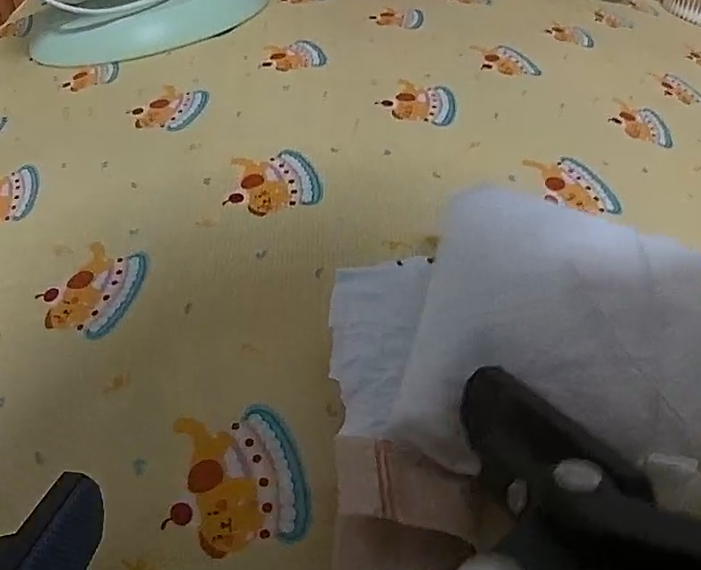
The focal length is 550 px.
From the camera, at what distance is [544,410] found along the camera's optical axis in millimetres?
89

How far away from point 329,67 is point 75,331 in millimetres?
186

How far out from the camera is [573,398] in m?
0.109

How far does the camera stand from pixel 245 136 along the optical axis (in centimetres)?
22.4

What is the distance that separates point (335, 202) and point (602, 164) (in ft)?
0.393

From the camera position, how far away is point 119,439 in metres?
0.131

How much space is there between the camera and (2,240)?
0.182m

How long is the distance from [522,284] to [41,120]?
24.6 cm

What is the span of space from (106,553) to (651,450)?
12.8cm

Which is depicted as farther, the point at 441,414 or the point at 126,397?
the point at 126,397

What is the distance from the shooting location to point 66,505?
0.288 feet

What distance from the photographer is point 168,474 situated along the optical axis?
126 millimetres

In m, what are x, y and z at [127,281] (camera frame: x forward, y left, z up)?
(0.169, 0.072, 0.002)

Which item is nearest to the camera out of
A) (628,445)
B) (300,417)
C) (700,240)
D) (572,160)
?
(628,445)

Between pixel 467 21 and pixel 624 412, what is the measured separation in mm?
293

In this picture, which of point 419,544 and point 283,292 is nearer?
point 419,544

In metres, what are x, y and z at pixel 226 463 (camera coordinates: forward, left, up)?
(0.128, 0.030, -0.044)

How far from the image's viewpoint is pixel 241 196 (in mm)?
197

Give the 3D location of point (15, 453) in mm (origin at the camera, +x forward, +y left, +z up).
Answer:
(126, 91, -45)

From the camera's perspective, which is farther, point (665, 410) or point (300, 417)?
point (300, 417)

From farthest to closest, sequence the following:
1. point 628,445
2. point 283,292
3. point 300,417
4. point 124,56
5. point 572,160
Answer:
1. point 124,56
2. point 572,160
3. point 283,292
4. point 300,417
5. point 628,445

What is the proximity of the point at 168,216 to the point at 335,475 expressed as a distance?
4.43 inches

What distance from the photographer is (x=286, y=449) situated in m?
0.132
